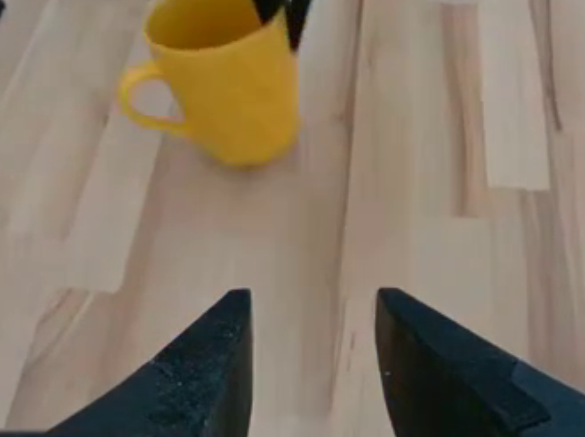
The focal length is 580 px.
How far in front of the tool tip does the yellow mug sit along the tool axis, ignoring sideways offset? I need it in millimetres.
235
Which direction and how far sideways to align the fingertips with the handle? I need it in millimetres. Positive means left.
+105
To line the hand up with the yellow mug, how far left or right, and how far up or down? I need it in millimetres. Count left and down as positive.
+32, -19
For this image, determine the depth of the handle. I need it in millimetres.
431
